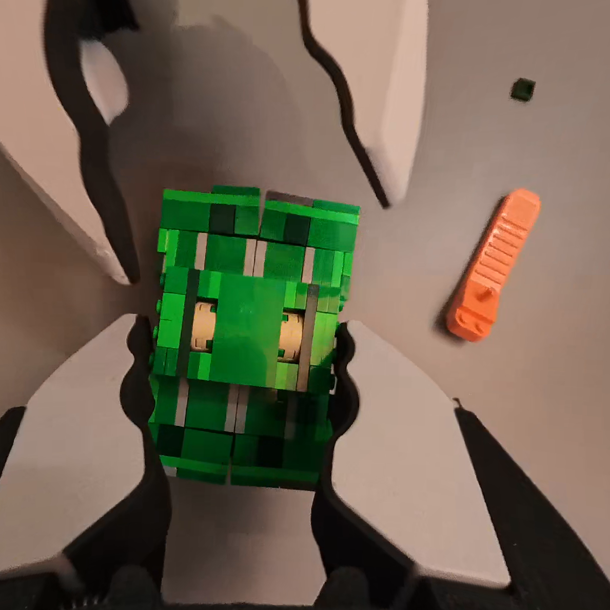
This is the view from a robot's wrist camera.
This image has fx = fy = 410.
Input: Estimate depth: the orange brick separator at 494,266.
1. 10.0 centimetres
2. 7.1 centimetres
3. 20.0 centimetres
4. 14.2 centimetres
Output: 3
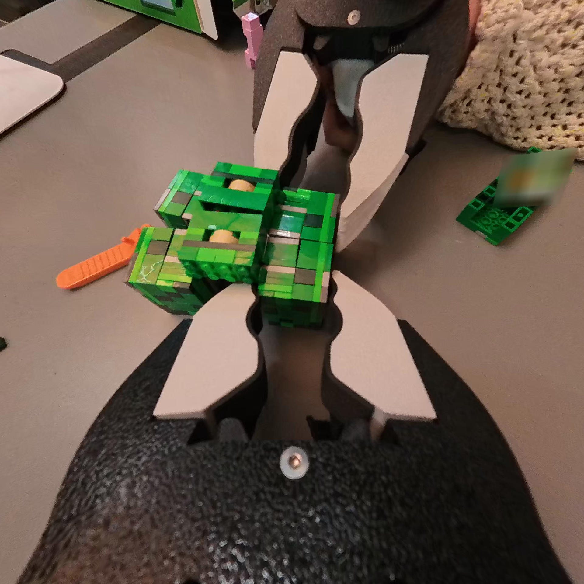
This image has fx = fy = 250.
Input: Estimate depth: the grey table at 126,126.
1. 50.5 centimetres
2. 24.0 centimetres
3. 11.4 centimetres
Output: 2
